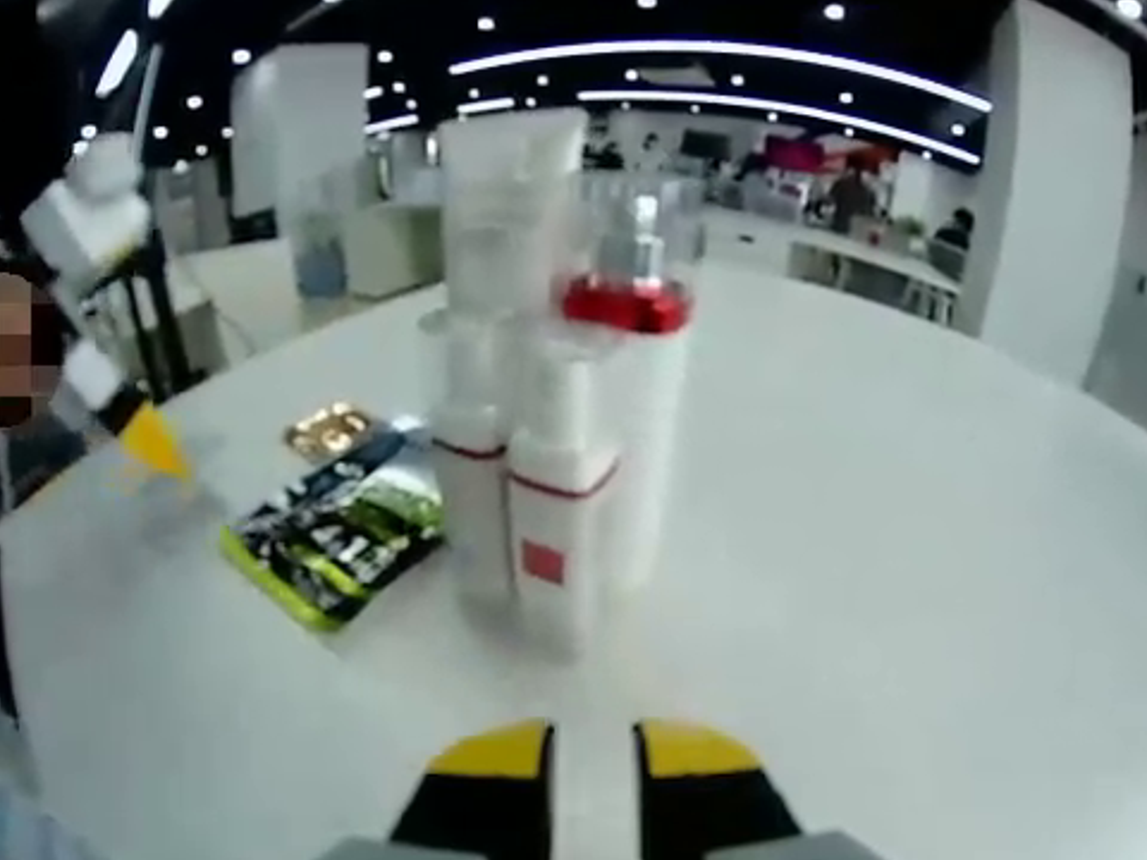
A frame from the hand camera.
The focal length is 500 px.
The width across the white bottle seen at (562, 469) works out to 3 cm.
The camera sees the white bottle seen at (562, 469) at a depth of 14 cm.
